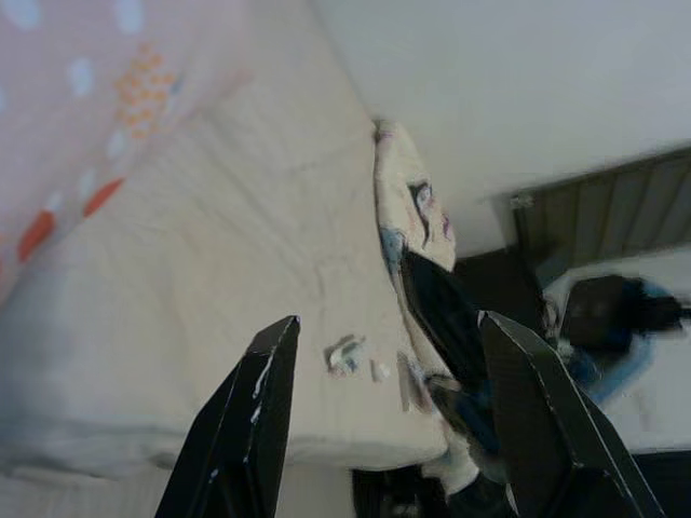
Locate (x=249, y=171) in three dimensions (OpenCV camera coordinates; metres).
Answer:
(-0.128, -0.113, 0.566)

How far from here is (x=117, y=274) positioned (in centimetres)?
34.0

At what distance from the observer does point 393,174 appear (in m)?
1.172

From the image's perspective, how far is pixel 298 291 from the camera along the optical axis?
2.063 feet

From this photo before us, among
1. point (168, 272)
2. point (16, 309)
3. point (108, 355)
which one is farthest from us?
point (168, 272)

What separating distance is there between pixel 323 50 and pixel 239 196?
1.778ft

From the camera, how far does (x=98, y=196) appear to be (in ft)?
1.104

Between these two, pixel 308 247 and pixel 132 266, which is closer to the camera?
pixel 132 266

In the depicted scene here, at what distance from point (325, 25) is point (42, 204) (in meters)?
0.844

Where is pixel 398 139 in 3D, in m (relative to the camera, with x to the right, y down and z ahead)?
(0.137, -0.334, 1.238)

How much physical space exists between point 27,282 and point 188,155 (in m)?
0.218

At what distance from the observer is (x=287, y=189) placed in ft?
2.172

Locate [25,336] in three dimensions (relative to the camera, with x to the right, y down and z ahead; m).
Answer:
(-0.199, 0.047, 0.269)

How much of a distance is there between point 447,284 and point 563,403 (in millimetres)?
119

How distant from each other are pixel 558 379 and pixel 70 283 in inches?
12.52

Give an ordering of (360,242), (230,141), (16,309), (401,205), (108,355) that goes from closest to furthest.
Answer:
1. (16,309)
2. (108,355)
3. (230,141)
4. (360,242)
5. (401,205)

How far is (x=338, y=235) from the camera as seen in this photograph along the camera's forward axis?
2.697 feet

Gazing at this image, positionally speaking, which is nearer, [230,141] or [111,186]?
[111,186]

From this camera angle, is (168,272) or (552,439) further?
(168,272)

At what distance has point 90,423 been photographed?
1.038 ft

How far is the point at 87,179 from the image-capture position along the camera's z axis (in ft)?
1.079

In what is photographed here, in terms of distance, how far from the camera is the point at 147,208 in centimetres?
38.4

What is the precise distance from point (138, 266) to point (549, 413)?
1.157 ft
